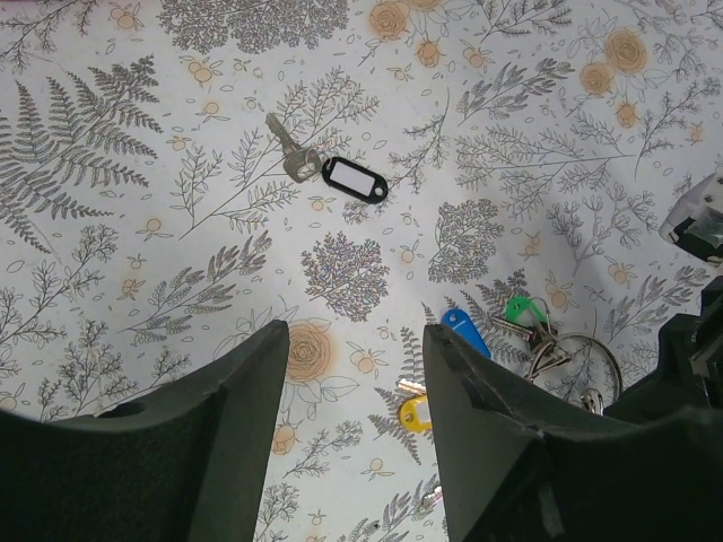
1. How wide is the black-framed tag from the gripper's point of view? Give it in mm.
Looks like 20 mm.
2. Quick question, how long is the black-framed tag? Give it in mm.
close to 49 mm
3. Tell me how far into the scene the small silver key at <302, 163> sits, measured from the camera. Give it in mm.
Roughly 303 mm.
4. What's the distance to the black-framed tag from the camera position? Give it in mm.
That's 306 mm.
